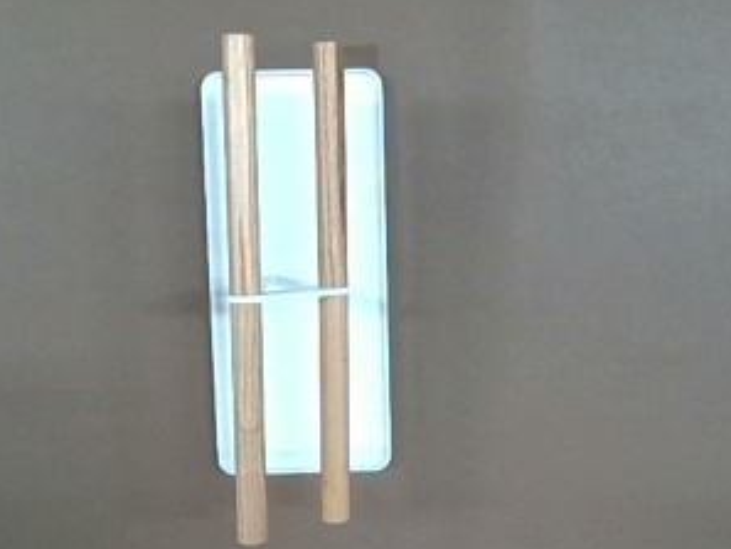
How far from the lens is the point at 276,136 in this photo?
1.870 feet

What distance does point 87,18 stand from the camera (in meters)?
0.567

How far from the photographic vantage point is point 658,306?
58.3 cm

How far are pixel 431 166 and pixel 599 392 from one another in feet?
0.565

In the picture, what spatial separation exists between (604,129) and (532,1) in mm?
86

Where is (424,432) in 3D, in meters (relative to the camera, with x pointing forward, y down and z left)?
(0.583, 0.097, -0.036)

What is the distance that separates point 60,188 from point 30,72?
69 millimetres

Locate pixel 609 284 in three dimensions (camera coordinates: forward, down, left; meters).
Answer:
(0.582, 0.007, -0.148)

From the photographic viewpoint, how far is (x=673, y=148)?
579mm

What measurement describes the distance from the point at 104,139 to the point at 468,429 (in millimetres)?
280

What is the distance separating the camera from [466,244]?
1.898ft

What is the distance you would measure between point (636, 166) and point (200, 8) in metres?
0.273

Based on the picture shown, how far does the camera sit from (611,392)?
0.585 meters

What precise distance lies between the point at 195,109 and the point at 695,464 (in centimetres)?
37.4

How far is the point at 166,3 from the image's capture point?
567 millimetres

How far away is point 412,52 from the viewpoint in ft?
1.878

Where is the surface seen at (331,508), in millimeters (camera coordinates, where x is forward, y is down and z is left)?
(483, 120, 18)

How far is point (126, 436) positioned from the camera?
57.9 cm
